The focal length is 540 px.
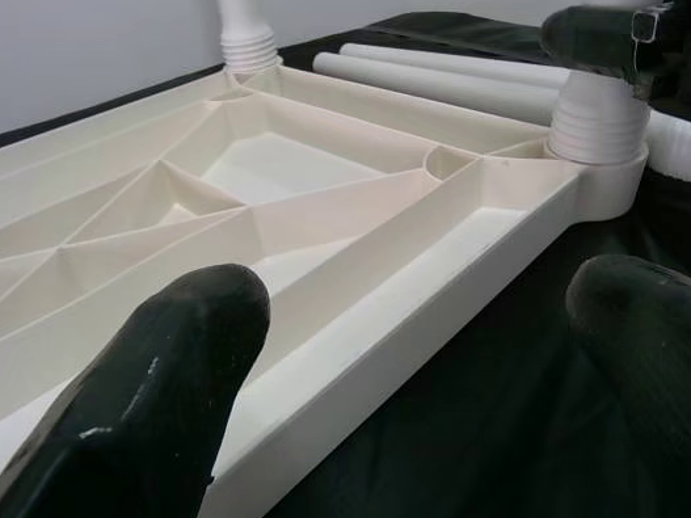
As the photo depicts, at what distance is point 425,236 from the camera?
235 millimetres

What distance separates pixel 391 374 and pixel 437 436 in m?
0.025

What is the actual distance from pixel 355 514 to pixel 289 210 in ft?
0.430

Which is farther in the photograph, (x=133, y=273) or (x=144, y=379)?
(x=133, y=273)

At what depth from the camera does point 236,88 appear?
0.384 m

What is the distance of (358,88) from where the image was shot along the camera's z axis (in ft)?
1.163

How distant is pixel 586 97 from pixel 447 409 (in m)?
0.149

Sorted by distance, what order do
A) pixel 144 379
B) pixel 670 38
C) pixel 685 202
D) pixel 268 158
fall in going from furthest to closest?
pixel 268 158, pixel 685 202, pixel 670 38, pixel 144 379

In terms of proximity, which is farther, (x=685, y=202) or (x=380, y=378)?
(x=685, y=202)

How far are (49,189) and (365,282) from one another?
0.682ft

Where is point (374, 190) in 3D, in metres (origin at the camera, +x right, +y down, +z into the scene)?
(0.014, -0.032, 0.245)

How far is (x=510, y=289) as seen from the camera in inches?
9.04

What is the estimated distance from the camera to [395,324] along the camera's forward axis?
0.595 feet

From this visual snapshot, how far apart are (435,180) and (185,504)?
0.197 metres

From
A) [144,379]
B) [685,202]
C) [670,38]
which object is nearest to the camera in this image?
[144,379]

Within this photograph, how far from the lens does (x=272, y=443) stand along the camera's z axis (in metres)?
0.155

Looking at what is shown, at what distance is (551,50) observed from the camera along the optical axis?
0.727 feet

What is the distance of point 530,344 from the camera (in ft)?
0.663

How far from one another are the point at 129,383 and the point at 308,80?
35.6 centimetres

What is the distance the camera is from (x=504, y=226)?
0.244m

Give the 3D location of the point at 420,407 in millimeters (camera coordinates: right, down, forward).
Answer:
(27, 52, 187)

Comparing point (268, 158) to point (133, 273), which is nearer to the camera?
point (133, 273)

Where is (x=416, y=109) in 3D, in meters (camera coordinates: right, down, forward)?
(0.044, -0.092, 0.321)
